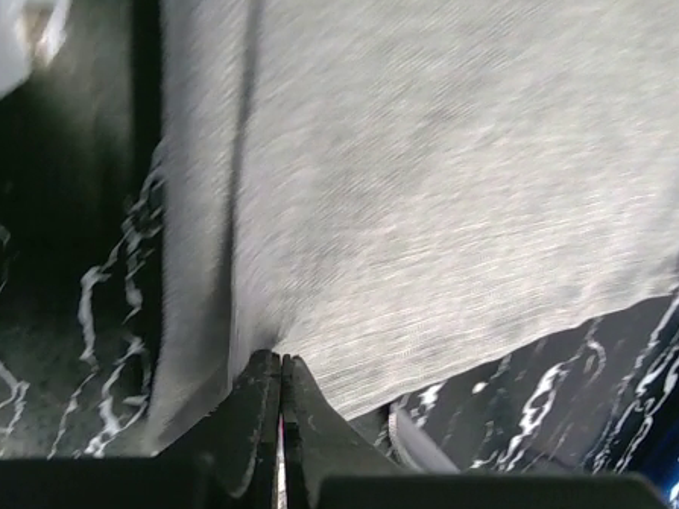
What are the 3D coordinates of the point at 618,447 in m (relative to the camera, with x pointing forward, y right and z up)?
(0.409, 0.190, -0.132)

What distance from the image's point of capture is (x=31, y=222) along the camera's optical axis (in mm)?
104

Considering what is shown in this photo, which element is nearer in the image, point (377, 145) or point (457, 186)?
point (377, 145)

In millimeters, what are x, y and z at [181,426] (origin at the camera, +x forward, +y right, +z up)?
(149, -41, -45)

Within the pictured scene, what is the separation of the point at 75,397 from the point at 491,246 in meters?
0.131

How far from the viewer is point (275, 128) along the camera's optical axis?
0.413ft

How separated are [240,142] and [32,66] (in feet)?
0.136

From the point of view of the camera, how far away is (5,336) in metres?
0.110

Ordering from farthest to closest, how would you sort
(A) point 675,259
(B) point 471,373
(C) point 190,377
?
(A) point 675,259 > (B) point 471,373 > (C) point 190,377

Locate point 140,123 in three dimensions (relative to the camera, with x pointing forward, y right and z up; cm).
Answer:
(10.9, -3.7, 2.4)

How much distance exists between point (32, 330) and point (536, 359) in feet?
0.695

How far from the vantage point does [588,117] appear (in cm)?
19.3

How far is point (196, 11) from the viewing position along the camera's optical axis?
10.6cm

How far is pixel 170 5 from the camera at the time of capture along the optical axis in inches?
4.05

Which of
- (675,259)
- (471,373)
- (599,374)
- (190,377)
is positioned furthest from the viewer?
(599,374)

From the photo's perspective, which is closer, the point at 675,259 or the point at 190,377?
the point at 190,377

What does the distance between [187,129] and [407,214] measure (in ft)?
0.227

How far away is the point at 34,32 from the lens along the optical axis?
9.2 centimetres

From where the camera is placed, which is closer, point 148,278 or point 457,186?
point 148,278

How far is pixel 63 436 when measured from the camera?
12.9 cm

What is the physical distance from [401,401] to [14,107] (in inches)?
6.23

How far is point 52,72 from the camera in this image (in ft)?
0.316

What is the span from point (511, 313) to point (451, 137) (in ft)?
0.284
